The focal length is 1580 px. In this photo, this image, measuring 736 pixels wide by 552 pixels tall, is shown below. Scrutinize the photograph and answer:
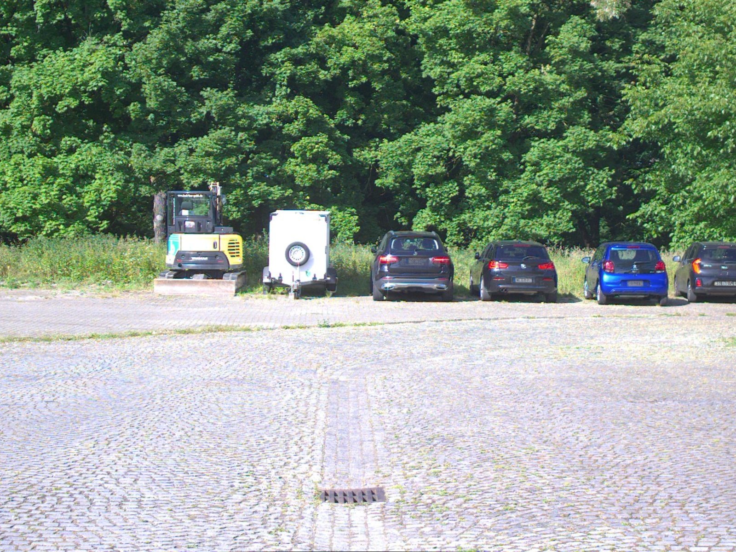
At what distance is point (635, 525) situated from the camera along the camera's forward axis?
29.1ft

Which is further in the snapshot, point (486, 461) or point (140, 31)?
point (140, 31)

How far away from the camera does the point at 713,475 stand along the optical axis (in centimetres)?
1052

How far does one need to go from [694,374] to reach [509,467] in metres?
6.95

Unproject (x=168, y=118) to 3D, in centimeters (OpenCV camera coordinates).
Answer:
(-619, -485, 4872)

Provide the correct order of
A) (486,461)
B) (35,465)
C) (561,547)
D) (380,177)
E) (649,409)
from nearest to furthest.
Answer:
1. (561,547)
2. (35,465)
3. (486,461)
4. (649,409)
5. (380,177)

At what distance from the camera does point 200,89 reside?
5185 centimetres

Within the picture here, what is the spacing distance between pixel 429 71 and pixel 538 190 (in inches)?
229

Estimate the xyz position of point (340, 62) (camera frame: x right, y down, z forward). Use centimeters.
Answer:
(-100, -775, 5754)

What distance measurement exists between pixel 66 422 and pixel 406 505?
4344 mm

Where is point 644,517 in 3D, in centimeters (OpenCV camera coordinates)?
(159, 138, 912)

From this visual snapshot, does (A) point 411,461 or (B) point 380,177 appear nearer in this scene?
(A) point 411,461

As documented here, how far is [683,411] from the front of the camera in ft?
46.6

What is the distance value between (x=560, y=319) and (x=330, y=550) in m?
23.4

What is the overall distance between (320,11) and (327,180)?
5.86 m

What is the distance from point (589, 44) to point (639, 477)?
39399 mm

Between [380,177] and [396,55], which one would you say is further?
[380,177]

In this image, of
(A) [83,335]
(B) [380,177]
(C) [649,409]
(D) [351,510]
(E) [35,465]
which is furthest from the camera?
(B) [380,177]

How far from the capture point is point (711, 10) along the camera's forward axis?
4881 cm

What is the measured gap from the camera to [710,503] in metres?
9.47

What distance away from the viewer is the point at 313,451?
12.2m

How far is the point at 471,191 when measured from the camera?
49.9 metres

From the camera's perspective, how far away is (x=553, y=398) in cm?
1559
